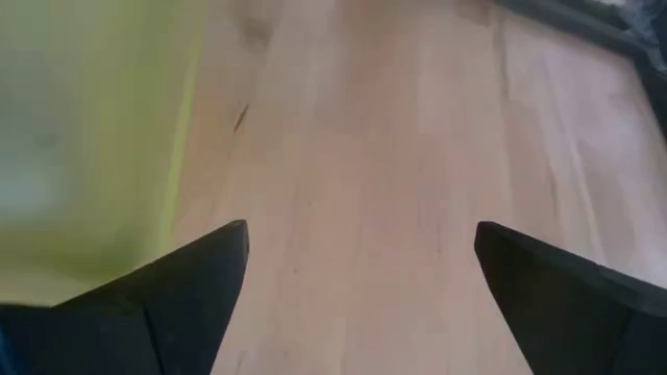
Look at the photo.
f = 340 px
In the left-right direction, how far is the box near (84, 135) from the fingers, in mm? The left/right gap between the gripper fingers and the box near (84, 135) measures 164 millimeters left.
How far away does the box near (84, 135) sit from the point where this was shot, in mm? Measured from the camera, the box near (84, 135) is 207 millimeters away.
